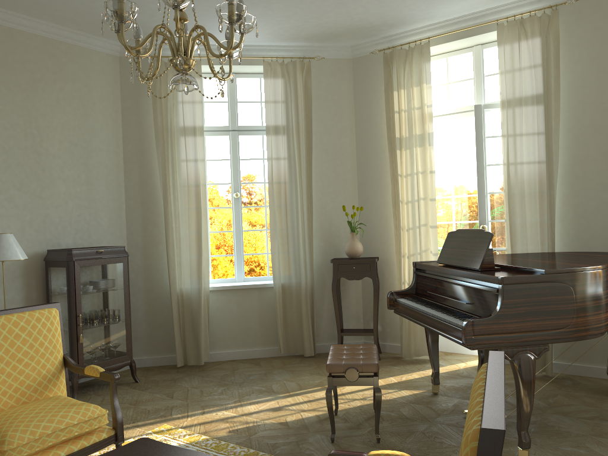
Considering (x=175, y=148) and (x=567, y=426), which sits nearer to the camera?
(x=567, y=426)

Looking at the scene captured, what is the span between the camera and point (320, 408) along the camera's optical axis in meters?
4.34

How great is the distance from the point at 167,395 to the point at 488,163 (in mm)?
3910

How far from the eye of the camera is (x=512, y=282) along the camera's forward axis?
3.17 meters

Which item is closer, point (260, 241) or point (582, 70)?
point (582, 70)

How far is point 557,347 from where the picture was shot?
16.6ft

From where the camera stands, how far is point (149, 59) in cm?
257

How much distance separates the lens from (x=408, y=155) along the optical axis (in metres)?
5.71

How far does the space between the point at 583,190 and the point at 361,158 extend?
241cm

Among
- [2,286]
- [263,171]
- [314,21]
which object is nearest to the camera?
[2,286]

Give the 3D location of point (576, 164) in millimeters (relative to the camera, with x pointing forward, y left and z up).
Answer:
(4921, -2550, 596)

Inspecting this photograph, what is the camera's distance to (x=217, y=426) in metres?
4.04

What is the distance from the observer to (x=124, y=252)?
5.26 metres

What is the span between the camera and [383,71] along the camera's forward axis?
6.07 m

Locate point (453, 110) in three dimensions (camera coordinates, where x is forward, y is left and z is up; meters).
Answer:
(5.91, -1.68, 1.32)

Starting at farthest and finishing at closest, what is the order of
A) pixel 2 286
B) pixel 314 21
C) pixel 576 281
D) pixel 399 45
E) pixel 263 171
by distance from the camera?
pixel 263 171 → pixel 399 45 → pixel 314 21 → pixel 2 286 → pixel 576 281

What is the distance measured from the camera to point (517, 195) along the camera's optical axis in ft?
16.5

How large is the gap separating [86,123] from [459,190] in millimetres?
4115

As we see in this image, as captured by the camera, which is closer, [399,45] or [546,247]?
[546,247]

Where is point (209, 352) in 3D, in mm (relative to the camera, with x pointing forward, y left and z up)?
(6045, 1080, -1428)

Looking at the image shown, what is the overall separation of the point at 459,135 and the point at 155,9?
3428mm

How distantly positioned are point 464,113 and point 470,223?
48.2 inches

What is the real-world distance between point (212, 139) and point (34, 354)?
12.3 ft
